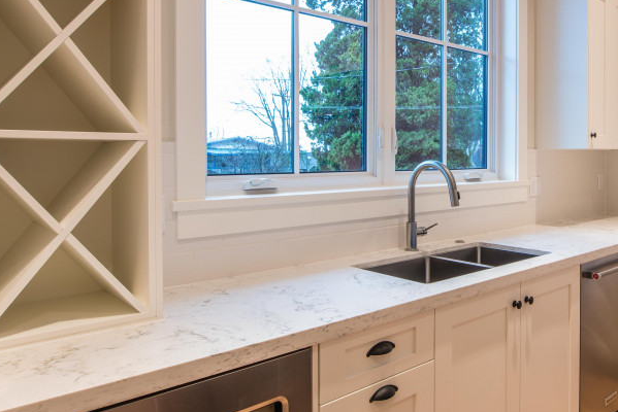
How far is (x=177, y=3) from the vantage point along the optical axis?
5.47 feet

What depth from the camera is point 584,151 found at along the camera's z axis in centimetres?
318

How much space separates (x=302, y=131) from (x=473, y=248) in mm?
894

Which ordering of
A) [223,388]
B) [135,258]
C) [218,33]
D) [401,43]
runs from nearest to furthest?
[223,388], [135,258], [218,33], [401,43]

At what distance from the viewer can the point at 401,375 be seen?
148 centimetres

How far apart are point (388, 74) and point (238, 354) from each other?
1.43 m

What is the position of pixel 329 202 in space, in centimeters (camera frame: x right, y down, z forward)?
(10, -2, 203)

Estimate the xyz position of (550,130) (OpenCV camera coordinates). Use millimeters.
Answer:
(1330, -415, 2754)

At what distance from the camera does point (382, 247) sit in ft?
7.32

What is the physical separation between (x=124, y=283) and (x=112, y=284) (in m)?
0.19

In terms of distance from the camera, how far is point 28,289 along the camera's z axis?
155cm

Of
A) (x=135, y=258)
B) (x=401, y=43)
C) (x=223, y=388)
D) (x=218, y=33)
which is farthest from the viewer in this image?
(x=401, y=43)

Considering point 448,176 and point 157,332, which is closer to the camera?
point 157,332

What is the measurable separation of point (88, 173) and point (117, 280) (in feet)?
0.98

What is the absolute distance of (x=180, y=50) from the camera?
1.68m

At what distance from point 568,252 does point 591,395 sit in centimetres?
63

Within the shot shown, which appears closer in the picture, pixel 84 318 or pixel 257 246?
pixel 84 318

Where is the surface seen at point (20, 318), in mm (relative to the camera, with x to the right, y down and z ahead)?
(-615, 242, 1392)

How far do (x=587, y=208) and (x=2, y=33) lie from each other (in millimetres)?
3079

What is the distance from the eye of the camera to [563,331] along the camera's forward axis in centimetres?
198

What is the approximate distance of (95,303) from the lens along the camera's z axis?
1.51m

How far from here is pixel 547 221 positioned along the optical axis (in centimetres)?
293

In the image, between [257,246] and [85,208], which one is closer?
[85,208]
